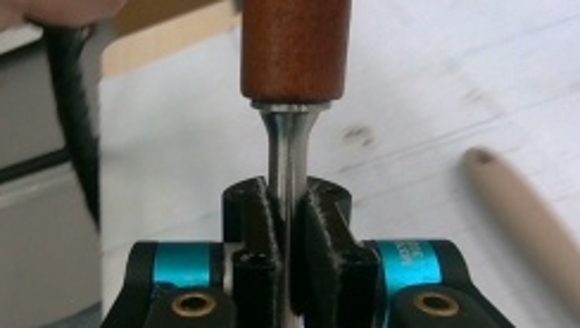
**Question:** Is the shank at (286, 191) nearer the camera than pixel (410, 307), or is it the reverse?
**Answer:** Closer: pixel (410, 307)

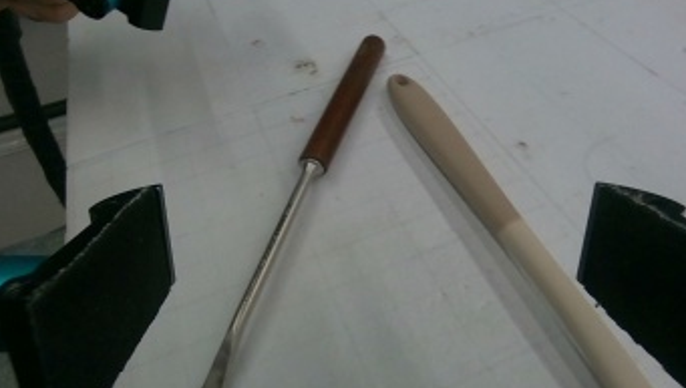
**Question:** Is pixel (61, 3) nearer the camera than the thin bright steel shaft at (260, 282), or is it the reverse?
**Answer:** Closer: the thin bright steel shaft at (260, 282)

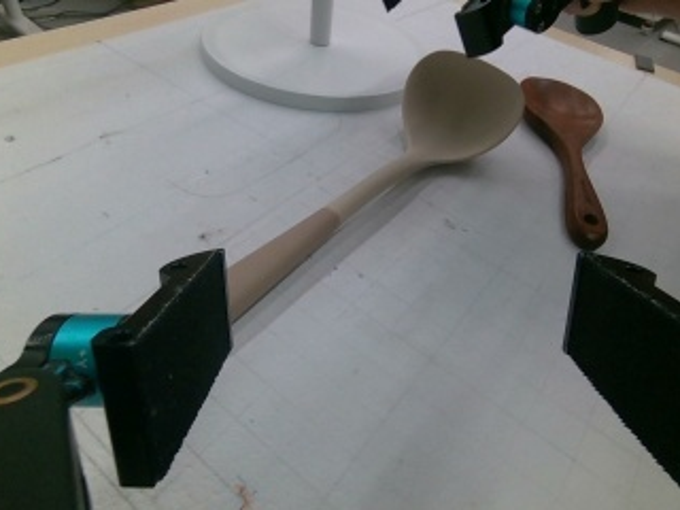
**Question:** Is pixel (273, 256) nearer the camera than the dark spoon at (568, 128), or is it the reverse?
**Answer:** Closer: pixel (273, 256)

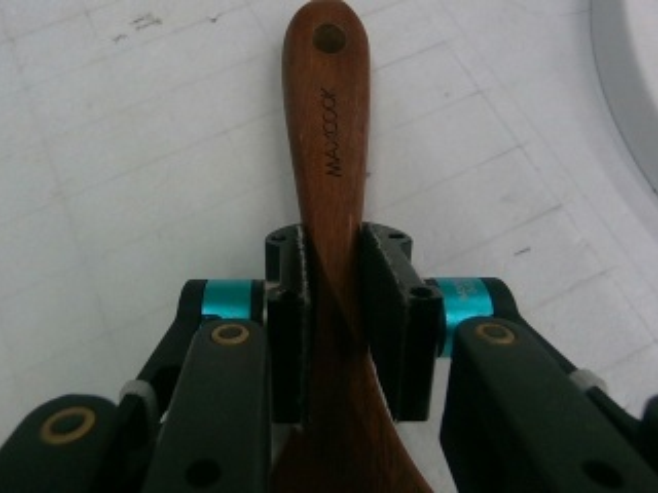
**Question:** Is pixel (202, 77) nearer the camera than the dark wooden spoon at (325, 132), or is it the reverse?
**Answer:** Closer: the dark wooden spoon at (325, 132)

